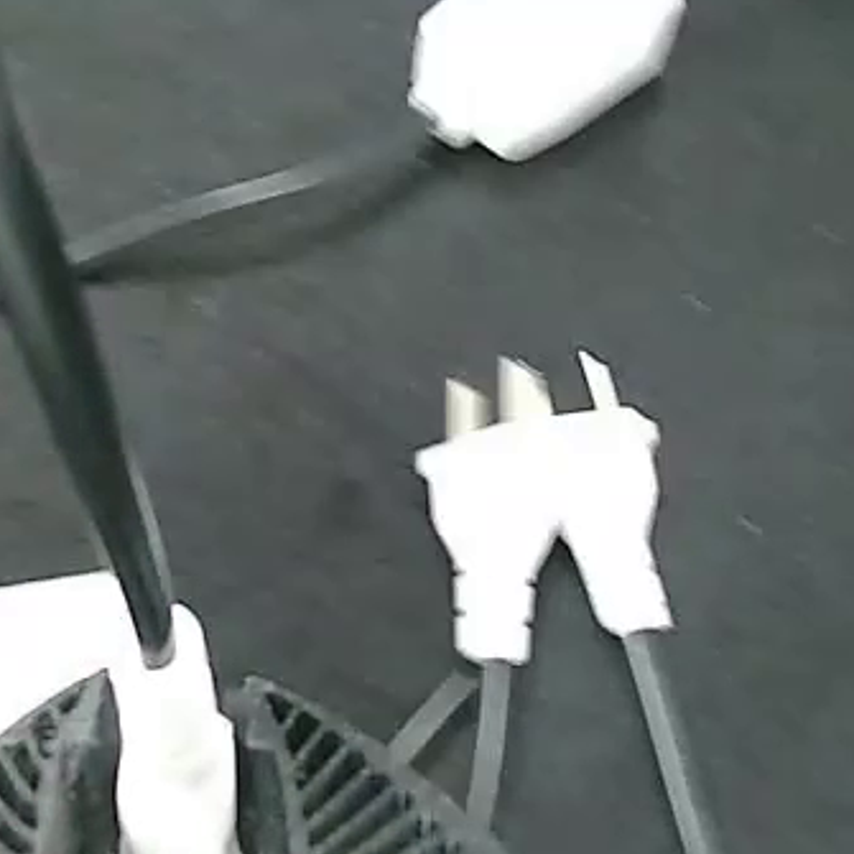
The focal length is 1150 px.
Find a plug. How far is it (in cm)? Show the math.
Position in the image: (528, 52)
Endpoints: (414, 62), (664, 62)
Size in the image = 664 - 414 = 250 px
Actual size ≈ 5.3 cm
Depth = focal length * actual size / size in the image = 1150 * 5.3 / 250 = 24.4 cm
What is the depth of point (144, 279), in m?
0.236
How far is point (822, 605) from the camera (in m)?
0.204
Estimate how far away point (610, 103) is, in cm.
24.9
